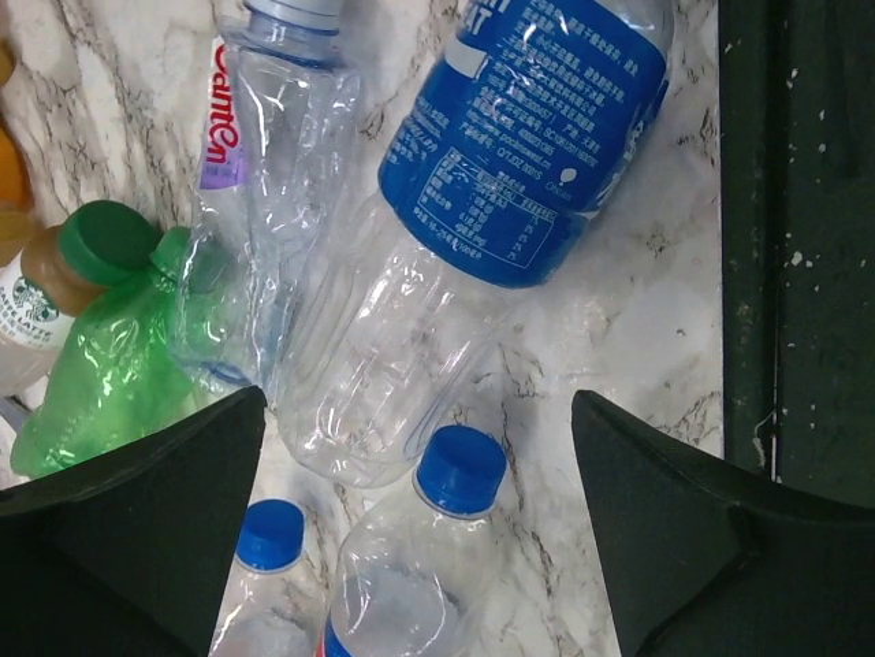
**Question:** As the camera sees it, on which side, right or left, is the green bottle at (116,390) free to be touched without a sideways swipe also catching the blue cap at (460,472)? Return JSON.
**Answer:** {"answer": "left"}

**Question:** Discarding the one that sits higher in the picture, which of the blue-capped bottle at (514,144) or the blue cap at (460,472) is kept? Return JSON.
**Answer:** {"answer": "the blue cap"}

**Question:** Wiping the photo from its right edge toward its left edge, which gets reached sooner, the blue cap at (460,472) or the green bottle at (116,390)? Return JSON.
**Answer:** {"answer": "the blue cap"}

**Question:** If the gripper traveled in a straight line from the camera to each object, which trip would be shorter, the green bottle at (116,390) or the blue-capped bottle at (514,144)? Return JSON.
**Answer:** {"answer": "the blue-capped bottle"}

